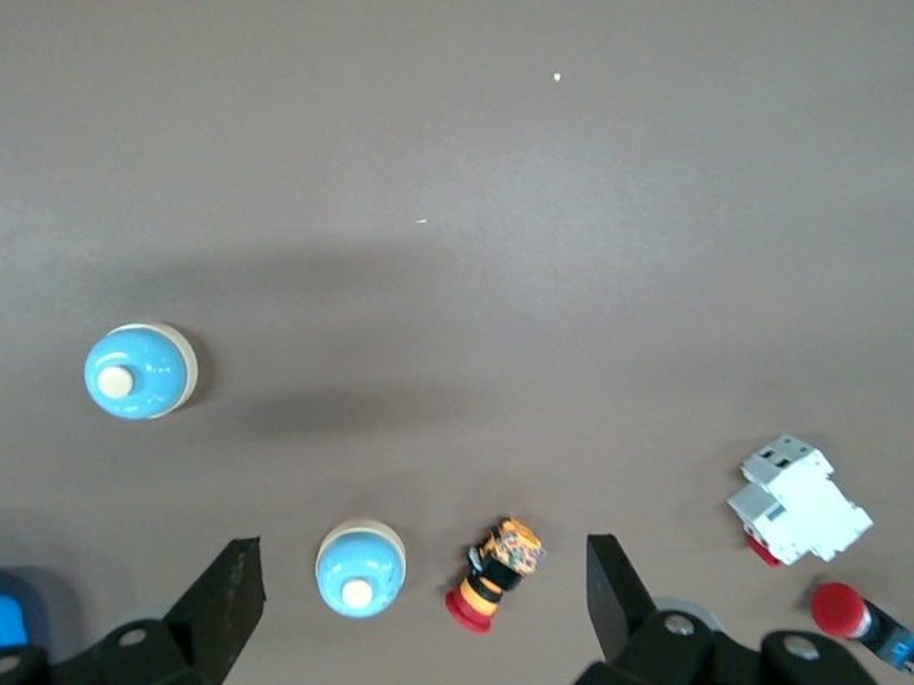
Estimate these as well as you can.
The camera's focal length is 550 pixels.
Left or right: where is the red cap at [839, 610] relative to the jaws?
Right.

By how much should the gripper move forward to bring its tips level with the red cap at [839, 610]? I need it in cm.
21.6 centimetres.

